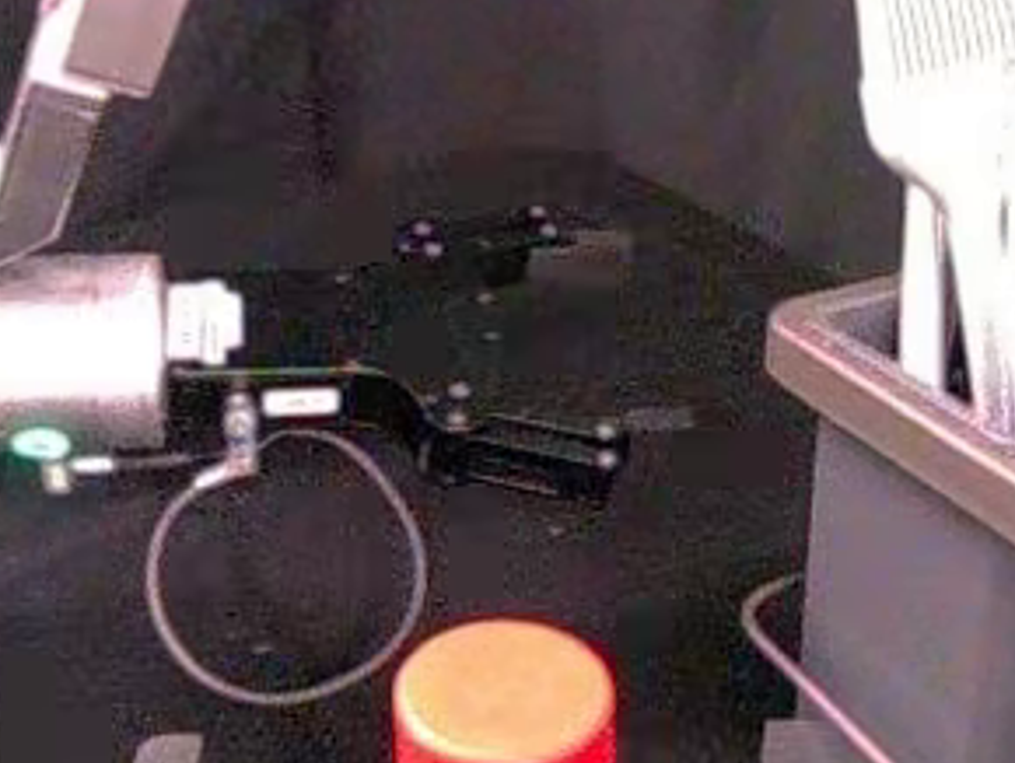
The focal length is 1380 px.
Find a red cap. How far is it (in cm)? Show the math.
Position in the image: (505, 708)
Edges: (397, 757), (614, 757)
Apparent size = 614 - 397 = 217 px
Physical size ≈ 2.8 cm
Depth = focal length * physical size / apparent size = 1380 * 2.8 / 217 = 17.8 cm
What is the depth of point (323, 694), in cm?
44.2
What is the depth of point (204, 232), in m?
0.83
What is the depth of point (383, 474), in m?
0.56
